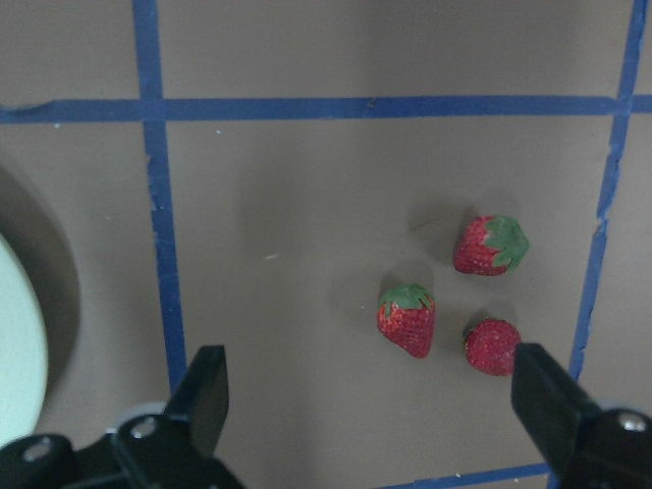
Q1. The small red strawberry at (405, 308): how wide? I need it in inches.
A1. 1.1

